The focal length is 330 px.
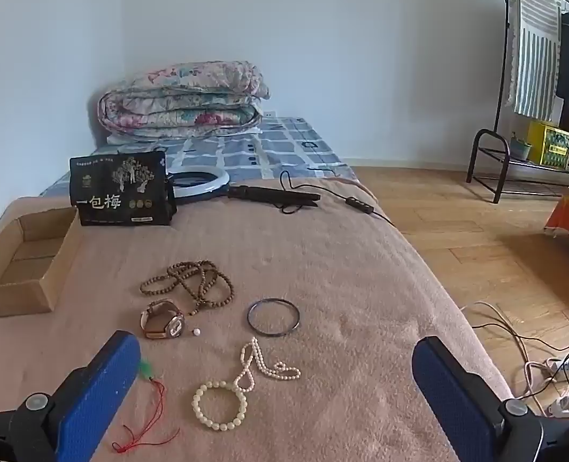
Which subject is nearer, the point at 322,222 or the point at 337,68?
the point at 322,222

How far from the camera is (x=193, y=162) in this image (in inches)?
41.26

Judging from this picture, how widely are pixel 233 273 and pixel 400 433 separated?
33.9cm

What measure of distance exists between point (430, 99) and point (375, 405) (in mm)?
2043

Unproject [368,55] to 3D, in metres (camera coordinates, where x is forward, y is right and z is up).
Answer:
(1.693, 0.500, 1.025)

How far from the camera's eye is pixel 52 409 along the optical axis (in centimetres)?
5.9

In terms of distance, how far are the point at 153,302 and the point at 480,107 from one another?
2.355m

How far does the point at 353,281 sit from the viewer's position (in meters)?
0.504

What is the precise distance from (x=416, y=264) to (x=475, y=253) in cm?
83.3

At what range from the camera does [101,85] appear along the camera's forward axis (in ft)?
4.208

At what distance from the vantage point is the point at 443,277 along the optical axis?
1.062m

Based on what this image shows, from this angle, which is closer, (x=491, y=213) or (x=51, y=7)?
(x=51, y=7)

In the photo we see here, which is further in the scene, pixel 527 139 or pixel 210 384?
pixel 527 139

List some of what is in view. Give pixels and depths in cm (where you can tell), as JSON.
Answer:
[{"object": "black printed package", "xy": [121, 190], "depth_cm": 62.2}, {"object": "ring light", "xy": [196, 182]}, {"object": "clothes rack", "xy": [560, 70]}]

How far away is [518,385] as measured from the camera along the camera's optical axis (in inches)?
24.85

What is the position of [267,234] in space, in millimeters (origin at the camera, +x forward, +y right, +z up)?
(623, -32, -7)

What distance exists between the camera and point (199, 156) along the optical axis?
1101 mm

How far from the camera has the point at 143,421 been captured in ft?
0.922
